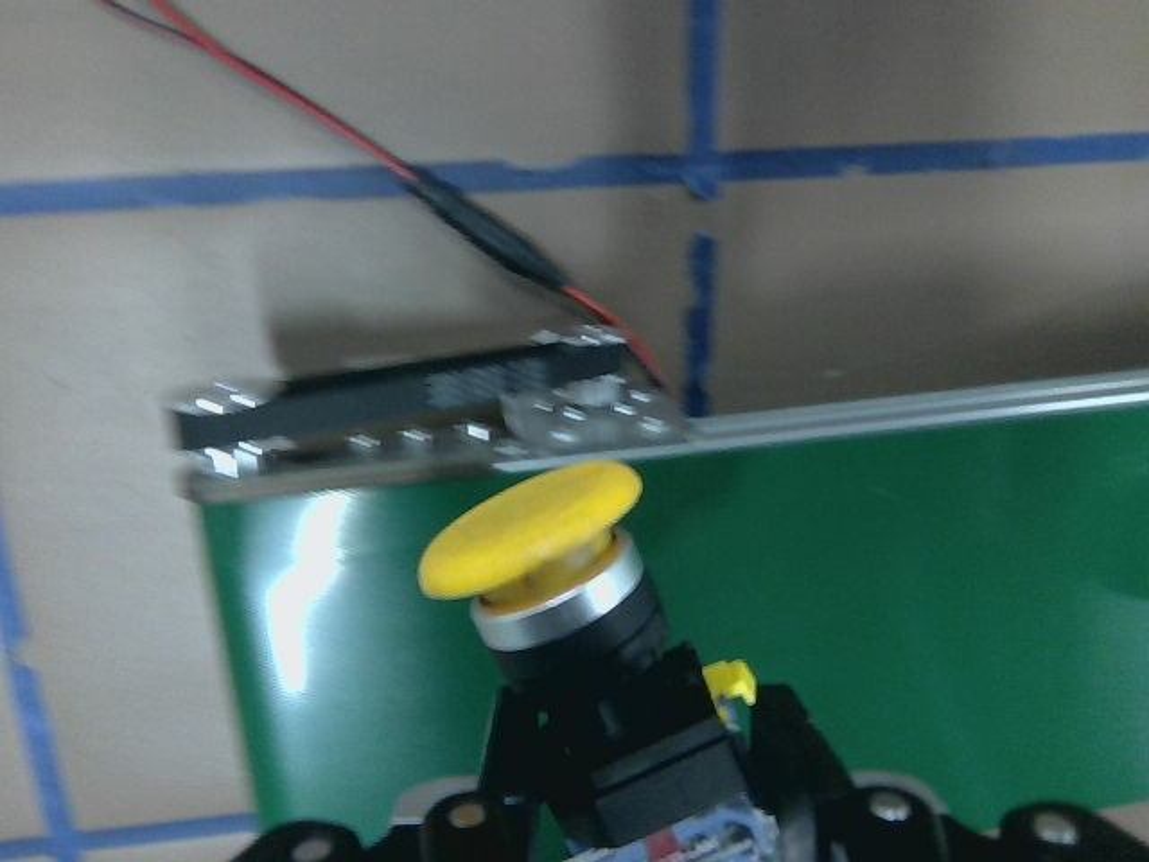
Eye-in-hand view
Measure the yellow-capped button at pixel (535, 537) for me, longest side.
1.7 inches
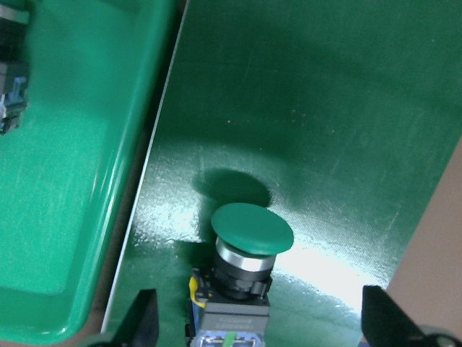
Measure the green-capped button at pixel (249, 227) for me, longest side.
1.5 inches
